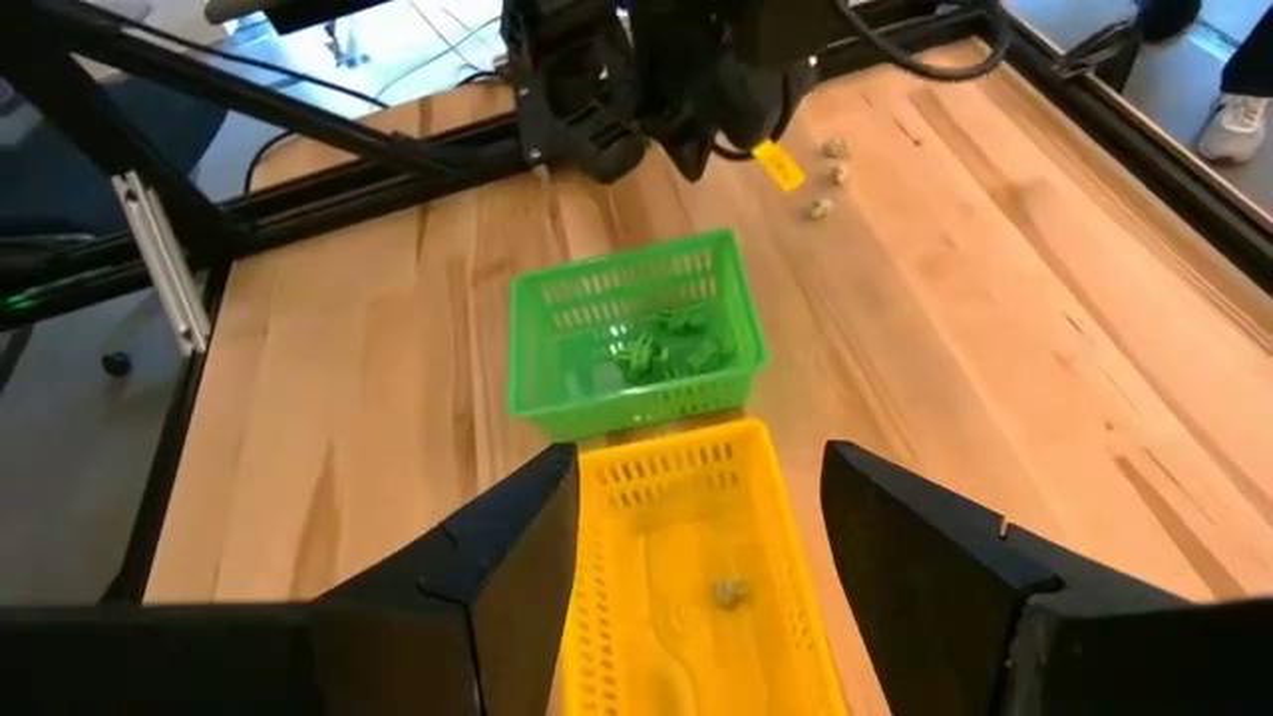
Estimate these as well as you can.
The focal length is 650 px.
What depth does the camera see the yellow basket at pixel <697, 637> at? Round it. 33 centimetres
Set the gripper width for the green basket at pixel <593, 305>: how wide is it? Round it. 15 centimetres
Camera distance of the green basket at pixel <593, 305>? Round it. 45 centimetres
